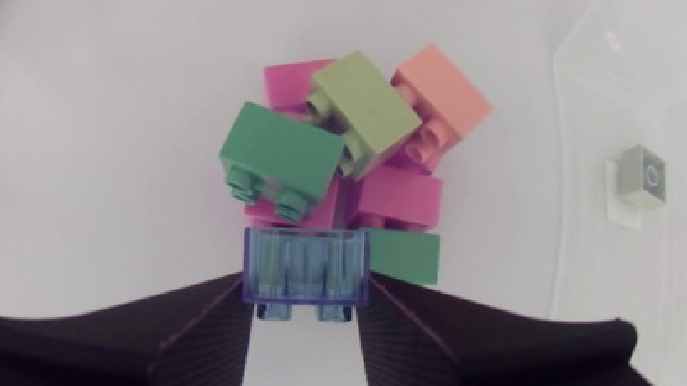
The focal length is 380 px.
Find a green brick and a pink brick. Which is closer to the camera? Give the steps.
Green brick: at (279, 153), depth ≈ 10.6 cm
Pink brick: at (395, 203), depth ≈ 13.8 cm
Comparison: 10.6 < 13.8
Answer: green brick
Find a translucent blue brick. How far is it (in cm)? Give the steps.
Location: (304, 264)
Edge pixels: (244, 265), (368, 269)
Apparent size = √((368 - 244)² + (269 - 265)²) = 124 px
Actual size ≈ 3.0 cm
Distance from the camera = focal length × actual size / apparent size = 380 × 3.0 / 124 = 9.2 cm
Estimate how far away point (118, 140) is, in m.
0.166
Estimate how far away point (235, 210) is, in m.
0.163
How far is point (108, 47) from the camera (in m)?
0.179
